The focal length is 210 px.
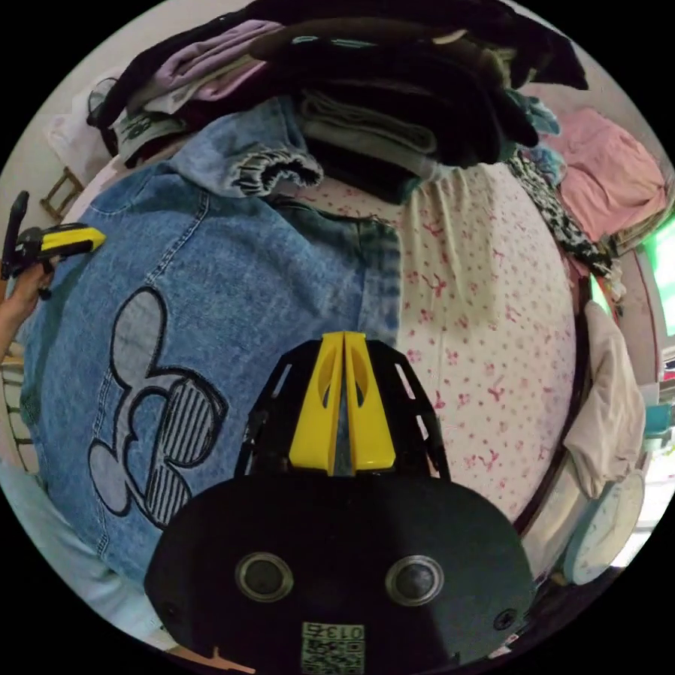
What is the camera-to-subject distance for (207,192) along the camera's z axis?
185mm

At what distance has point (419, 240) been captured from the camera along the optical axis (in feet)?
0.80

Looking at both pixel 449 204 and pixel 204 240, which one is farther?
pixel 449 204

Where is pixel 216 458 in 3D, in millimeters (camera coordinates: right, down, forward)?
(-117, 116, 162)

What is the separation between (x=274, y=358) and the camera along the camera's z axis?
0.620 ft

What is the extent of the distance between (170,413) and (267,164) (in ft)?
0.89

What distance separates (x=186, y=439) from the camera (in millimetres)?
163

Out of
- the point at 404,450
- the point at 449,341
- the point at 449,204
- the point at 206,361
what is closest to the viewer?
the point at 404,450

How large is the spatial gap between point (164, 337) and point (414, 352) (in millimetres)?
268

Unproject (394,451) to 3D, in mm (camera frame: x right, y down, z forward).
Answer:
(18, 37, 61)

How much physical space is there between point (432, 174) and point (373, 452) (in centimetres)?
28.5

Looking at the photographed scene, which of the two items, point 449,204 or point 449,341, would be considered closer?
point 449,341

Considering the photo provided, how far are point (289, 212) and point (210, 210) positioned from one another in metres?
0.10

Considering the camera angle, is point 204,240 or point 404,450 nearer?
point 404,450

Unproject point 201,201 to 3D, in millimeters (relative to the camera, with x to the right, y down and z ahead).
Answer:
(-169, -167, 195)

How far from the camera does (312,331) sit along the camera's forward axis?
19.8 cm

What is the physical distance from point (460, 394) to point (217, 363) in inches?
10.14

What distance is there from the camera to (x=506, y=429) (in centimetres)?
20.3

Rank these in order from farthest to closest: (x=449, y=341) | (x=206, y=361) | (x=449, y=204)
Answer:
1. (x=449, y=204)
2. (x=449, y=341)
3. (x=206, y=361)

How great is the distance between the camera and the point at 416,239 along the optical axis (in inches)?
9.61

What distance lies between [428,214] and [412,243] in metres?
0.07

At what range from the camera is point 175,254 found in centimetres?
19.8

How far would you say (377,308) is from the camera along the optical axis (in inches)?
7.74
